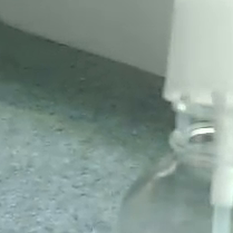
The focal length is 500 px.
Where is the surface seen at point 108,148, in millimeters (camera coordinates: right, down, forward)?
(-7, 29, 452)

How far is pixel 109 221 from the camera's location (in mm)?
368

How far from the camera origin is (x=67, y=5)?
2.092 feet

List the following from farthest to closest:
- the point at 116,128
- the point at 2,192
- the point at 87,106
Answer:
1. the point at 87,106
2. the point at 116,128
3. the point at 2,192

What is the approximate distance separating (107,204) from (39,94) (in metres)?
0.20

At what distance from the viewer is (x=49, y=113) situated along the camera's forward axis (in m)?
0.51

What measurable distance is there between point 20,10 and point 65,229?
406 mm

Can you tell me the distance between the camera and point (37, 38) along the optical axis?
0.68m

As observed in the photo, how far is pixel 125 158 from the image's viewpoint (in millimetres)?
437

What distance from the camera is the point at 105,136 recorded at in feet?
1.54

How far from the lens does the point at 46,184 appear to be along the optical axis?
0.41 m

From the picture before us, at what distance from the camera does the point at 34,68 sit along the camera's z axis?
1.960 ft

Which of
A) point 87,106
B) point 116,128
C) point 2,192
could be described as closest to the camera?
point 2,192

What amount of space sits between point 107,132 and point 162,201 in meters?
0.39

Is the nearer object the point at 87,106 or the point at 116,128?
the point at 116,128

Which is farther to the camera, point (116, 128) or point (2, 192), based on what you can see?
point (116, 128)

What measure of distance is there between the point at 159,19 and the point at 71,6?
0.423ft

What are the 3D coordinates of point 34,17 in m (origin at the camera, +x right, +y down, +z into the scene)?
(-0.103, -0.125, 0.684)

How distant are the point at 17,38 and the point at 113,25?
14.2 cm

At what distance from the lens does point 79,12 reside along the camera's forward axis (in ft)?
2.07

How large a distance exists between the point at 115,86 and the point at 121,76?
0.02 metres

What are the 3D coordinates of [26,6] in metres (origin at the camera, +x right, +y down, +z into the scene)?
(-0.113, -0.139, 0.687)
